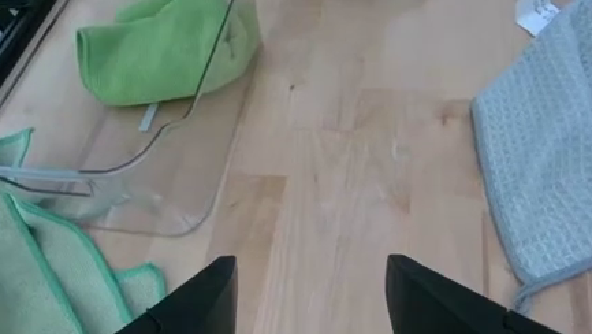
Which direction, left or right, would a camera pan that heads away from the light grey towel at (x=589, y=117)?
left
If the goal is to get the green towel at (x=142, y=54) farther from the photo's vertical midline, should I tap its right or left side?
right
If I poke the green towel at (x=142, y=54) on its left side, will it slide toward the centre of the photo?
yes
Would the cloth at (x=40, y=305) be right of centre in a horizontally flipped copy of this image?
yes
